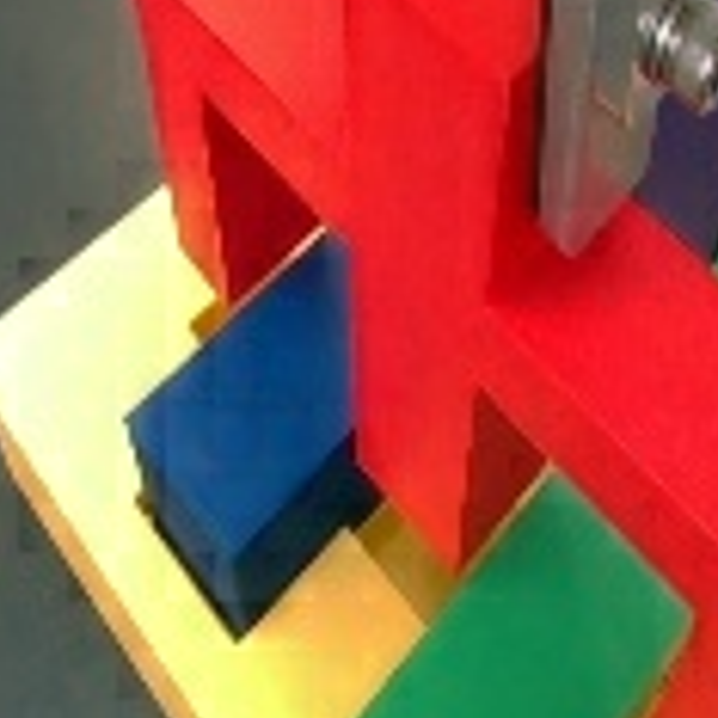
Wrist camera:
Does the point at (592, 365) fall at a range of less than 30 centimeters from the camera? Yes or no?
yes

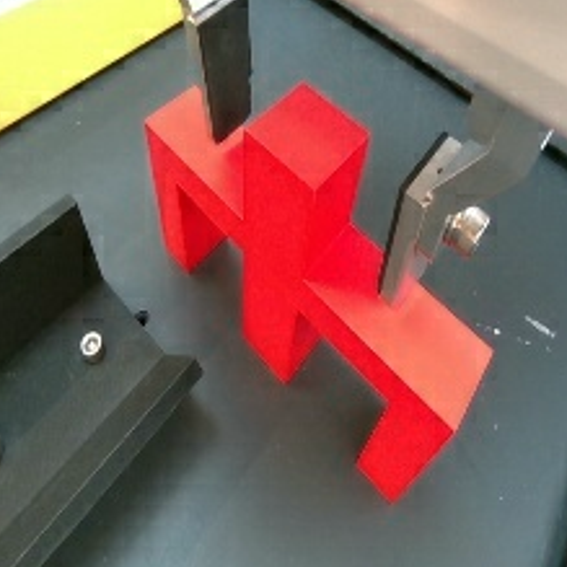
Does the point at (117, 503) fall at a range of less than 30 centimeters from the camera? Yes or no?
yes

